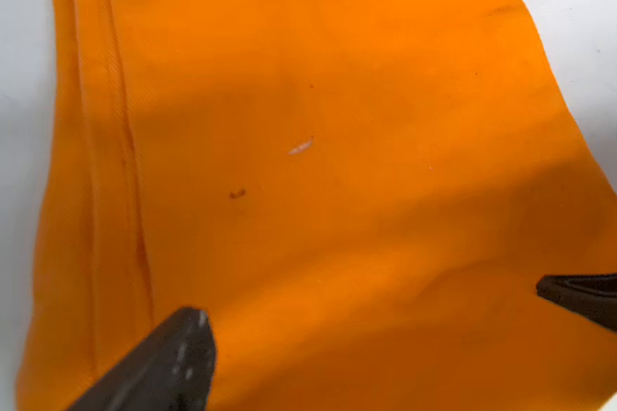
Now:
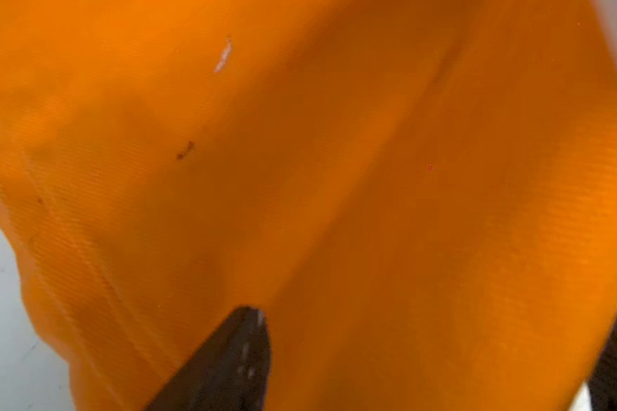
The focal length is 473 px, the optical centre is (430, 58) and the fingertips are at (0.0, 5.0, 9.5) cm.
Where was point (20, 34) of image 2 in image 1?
[169, 19]
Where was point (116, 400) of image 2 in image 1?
[96, 358]
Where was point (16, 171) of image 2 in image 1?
[113, 122]
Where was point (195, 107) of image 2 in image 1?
[260, 168]
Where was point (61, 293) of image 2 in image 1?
[102, 247]
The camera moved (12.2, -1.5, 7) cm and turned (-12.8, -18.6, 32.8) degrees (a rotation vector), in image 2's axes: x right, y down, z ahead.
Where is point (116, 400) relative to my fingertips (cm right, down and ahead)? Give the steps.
In image 1: (96, 358)
Lens distortion: small
Corrected for the turn = (96, 358) rotated by (12.8, 18.6, -32.8) degrees = (443, 274)
Disparity in x = 443 - 116 = 327 px
Pixels from centre = 443 - 430 = 13 px
Depth = (focal length × move right - pixels from centre × move ahead) / disparity = (473 × 12.2 - 13 × 7) / 327 = (5770.6 - 91) / 327 = 5679.6 / 327 = 17.4 cm
Right of the camera ≈ -11.6 cm
Down from the camera ≈ 11.8 cm
Offset = (right, down, depth) - fingertips = (-11.6, 11.8, 17.4) - (0.0, 5.0, 9.5) = (-11.6, 6.8, 7.9) cm
Between the fingers? no
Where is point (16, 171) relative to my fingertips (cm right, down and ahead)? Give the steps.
In image 1: (113, 122)
Lens distortion: small
Corrected for the turn = (113, 122) rotated by (12.8, 18.6, -32.8) degrees = (343, 116)
Disparity in x = 343 - 16 = 327 px
Pixels from centre = 343 - 430 = -87 px
Depth = (focal length × move right - pixels from centre × move ahead) / disparity = (473 × 12.2 - (-87) × 7) / 327 = (5770.6 - (-609)) / 327 = 6379.6 / 327 = 19.5 cm
Right of the camera ≈ -17.1 cm
Down from the camera ≈ 4.4 cm
Offset = (right, down, depth) - fingertips = (-17.1, 4.4, 19.5) - (0.0, 5.0, 9.5) = (-17.1, -0.6, 10.0) cm
Between the fingers? no
